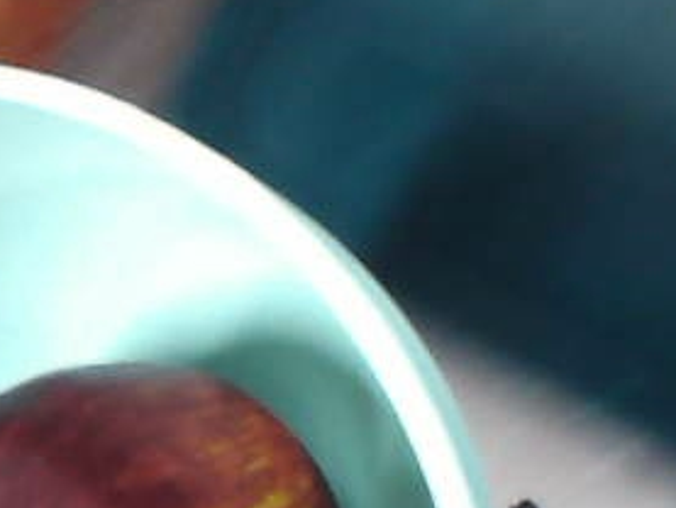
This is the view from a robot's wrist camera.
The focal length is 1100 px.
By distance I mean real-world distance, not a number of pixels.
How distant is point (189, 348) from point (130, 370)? Approximately 23mm.
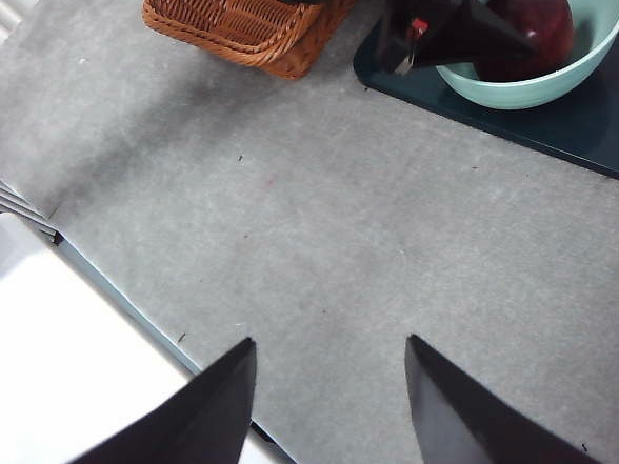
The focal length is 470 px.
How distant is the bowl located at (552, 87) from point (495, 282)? Approximately 120mm.
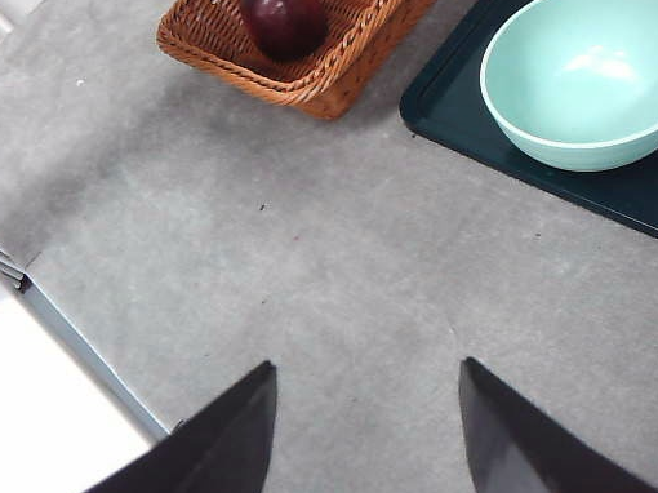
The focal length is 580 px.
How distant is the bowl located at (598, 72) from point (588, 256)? Approximately 125mm.
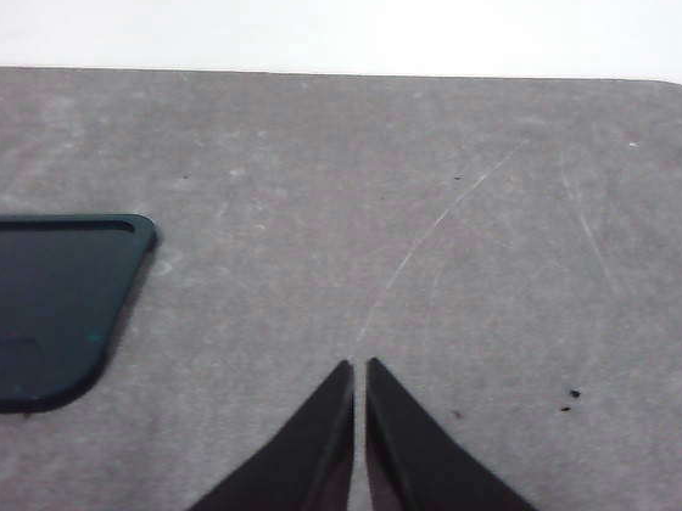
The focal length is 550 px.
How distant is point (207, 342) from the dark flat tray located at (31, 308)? Approximately 101mm.
